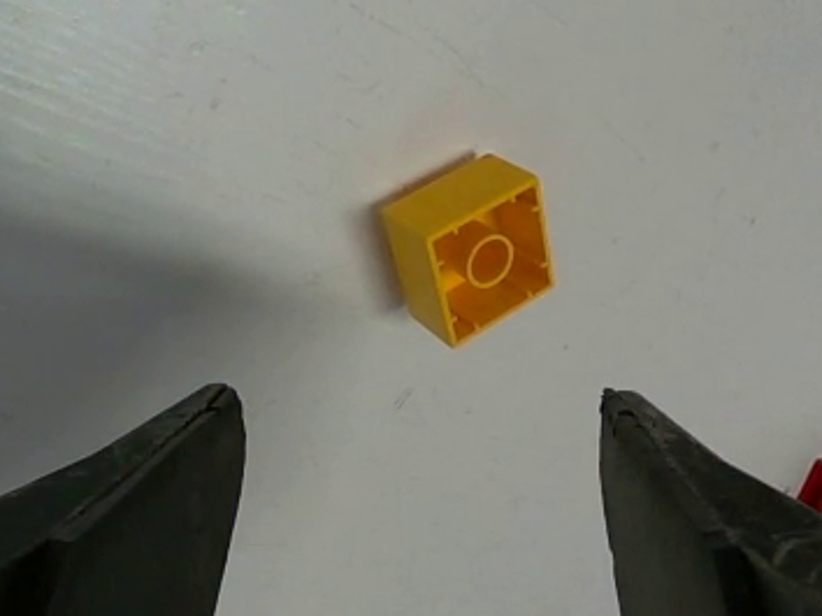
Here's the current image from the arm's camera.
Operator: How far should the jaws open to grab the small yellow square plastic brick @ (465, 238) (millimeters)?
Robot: 37
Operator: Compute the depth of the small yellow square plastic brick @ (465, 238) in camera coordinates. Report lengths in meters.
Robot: 0.206
